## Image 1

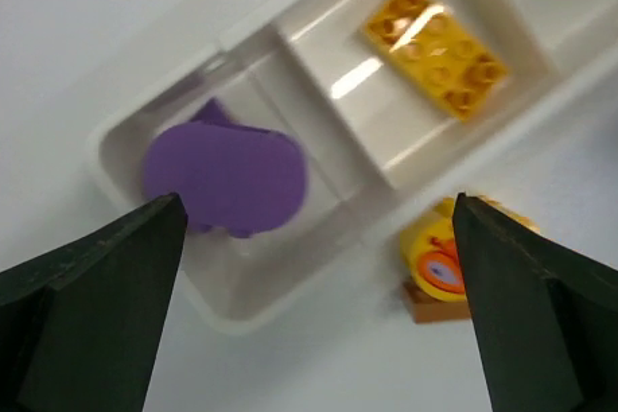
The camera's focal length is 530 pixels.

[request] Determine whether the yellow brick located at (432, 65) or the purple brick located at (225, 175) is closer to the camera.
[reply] the purple brick
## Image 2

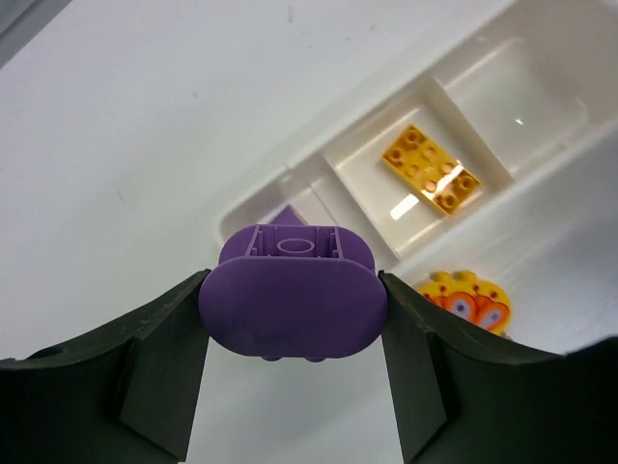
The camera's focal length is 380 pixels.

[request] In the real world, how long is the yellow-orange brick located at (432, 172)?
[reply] 2.4 inches
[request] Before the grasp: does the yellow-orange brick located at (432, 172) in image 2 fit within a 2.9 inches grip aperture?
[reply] yes
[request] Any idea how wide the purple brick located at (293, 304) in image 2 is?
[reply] 2.3 inches
